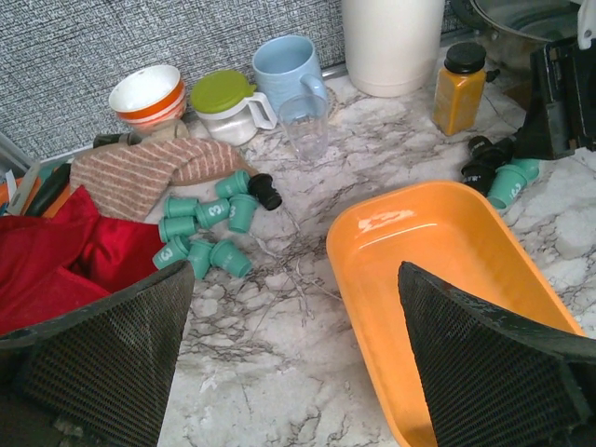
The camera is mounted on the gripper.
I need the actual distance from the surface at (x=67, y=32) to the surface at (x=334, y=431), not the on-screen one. 62.8 cm.
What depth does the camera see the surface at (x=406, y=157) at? 47.9 cm.
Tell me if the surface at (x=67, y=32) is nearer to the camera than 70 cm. Yes.
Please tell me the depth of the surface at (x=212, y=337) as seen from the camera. 39.7 cm.
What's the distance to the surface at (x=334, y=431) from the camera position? 32.7 cm.
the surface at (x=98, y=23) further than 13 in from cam Yes.
